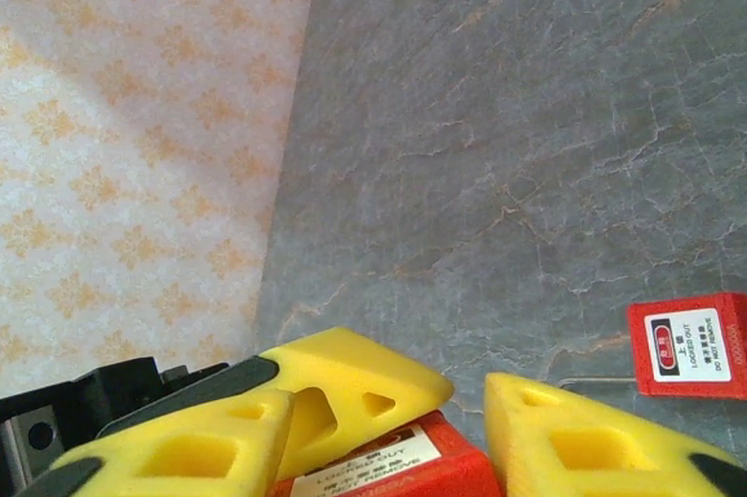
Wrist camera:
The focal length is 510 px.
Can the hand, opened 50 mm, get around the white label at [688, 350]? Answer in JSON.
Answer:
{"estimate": true}
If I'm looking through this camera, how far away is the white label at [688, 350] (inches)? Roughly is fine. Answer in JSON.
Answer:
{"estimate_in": 8}
